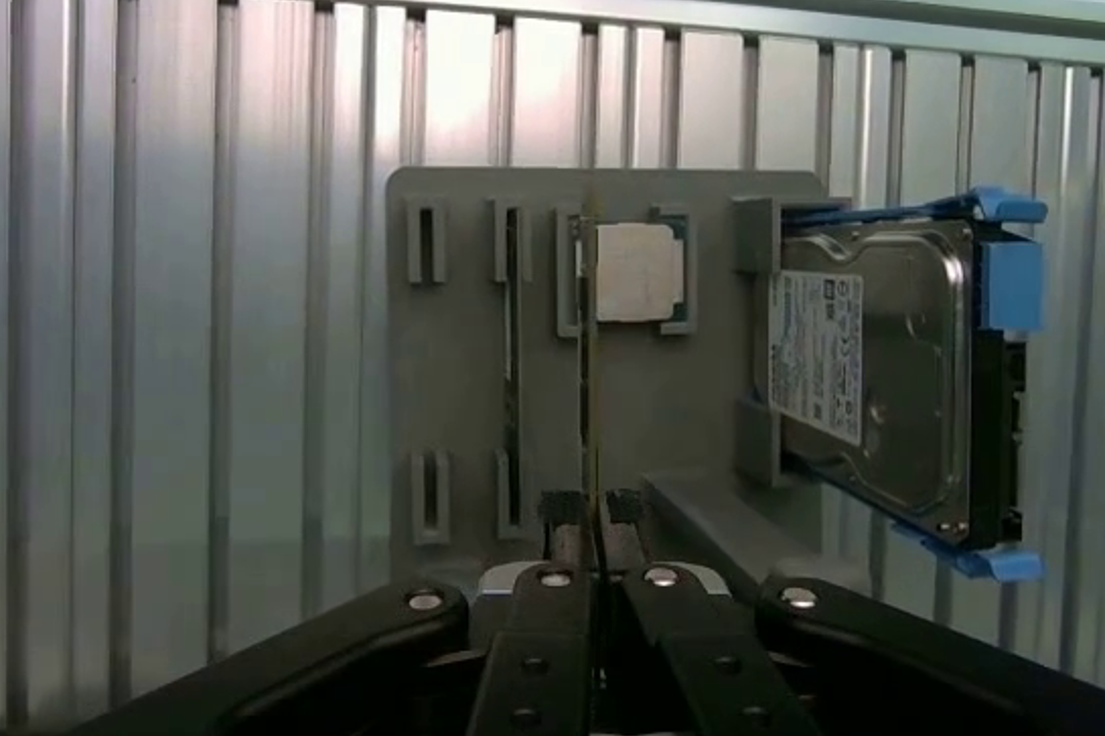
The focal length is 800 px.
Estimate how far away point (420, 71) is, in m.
0.361
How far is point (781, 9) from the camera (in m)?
0.389
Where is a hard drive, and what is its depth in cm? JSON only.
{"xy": [893, 394], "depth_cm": 26.8}
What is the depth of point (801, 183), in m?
0.386
